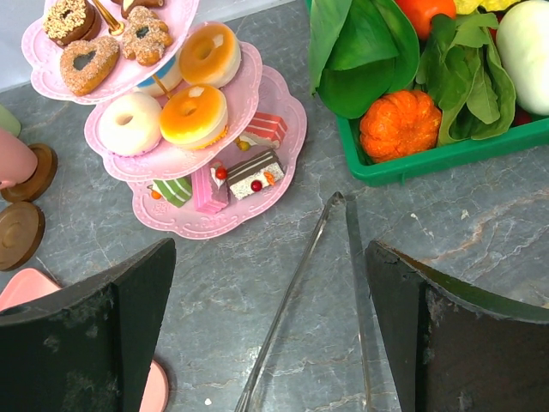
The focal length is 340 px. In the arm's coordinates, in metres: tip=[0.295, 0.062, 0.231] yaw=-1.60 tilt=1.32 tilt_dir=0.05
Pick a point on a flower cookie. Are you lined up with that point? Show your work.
Flower cookie: pixel (146, 39)
Spot straight below the gripper: (336, 308)
Gap right in the image ≈ -0.095 m
Gap up in the image ≈ 0.172 m
Image right, in the arm's axes = (cos(yaw), sin(yaw)) = (cos(-1.60), sin(-1.60)) = (-0.029, -1.000)
Image up, in the arm's axes = (-sin(yaw), cos(yaw)) = (1.000, -0.029)
Move = gap right × image right + gap up × image up = -0.095 × (-0.029, -1.000) + 0.172 × (1.000, -0.029) = (0.175, 0.090) m
New position = tip + move = (0.295, 0.062) + (0.175, 0.090) = (0.470, 0.152) m
Distance to move = √(0.175² + 0.090²) = 0.197 m
Lined up (within 0.02 m)? 0.197 ≥ 0.02, so no
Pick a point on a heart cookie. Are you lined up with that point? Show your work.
Heart cookie: pixel (88, 62)
Spot straight below the gripper: (336, 308)
Gap right in the image ≈ -0.143 m
Gap up in the image ≈ 0.161 m
Image right, in the arm's axes = (cos(yaw), sin(yaw)) = (cos(-1.60), sin(-1.60)) = (-0.029, -1.000)
Image up, in the arm's axes = (-sin(yaw), cos(yaw)) = (1.000, -0.029)
Move = gap right × image right + gap up × image up = -0.143 × (-0.029, -1.000) + 0.161 × (1.000, -0.029) = (0.165, 0.138) m
New position = tip + move = (0.295, 0.062) + (0.165, 0.138) = (0.460, 0.200) m
Distance to move = √(0.165² + 0.138²) = 0.215 m
Lined up (within 0.02 m)? 0.215 ≥ 0.02, so no
